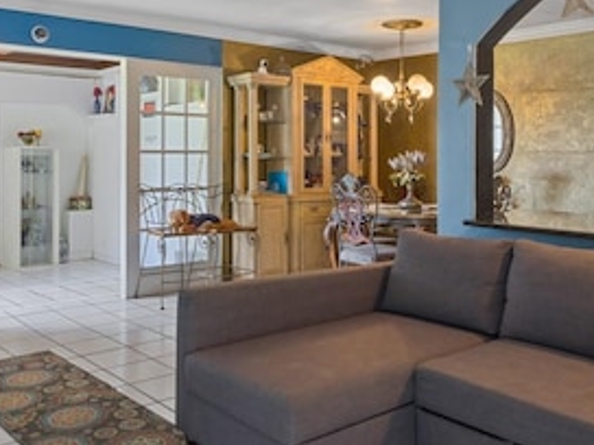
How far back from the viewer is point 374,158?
7024 mm

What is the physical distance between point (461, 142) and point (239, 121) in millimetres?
2886

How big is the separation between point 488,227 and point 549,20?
2.90 metres

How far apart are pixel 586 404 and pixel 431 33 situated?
4.68m

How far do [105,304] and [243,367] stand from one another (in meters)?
3.32

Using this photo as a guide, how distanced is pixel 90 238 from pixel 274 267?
9.37 ft

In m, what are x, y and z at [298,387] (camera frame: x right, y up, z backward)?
(0.00, -0.56, -2.38)

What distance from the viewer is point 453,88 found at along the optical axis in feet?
12.2

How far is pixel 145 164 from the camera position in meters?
5.83

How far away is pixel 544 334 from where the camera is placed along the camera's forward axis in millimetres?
2782

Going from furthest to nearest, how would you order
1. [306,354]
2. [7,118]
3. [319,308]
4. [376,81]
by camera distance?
[7,118] → [376,81] → [319,308] → [306,354]

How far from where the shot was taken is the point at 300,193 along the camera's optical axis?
6.26 metres

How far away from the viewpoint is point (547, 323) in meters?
2.77

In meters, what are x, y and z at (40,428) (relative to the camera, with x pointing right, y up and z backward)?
(-1.14, -0.90, -3.08)

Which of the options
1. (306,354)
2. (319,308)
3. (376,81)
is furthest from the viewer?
(376,81)

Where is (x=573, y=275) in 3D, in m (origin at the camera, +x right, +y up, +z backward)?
(1.10, -0.20, -2.75)

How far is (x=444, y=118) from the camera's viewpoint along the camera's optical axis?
12.5 ft

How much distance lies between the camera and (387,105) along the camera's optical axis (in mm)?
7064

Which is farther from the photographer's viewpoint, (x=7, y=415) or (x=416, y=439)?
(x=7, y=415)

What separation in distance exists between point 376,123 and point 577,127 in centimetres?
208

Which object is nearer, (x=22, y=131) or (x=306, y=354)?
(x=306, y=354)

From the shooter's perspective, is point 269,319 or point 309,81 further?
point 309,81

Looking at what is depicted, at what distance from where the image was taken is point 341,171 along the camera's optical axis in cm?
663
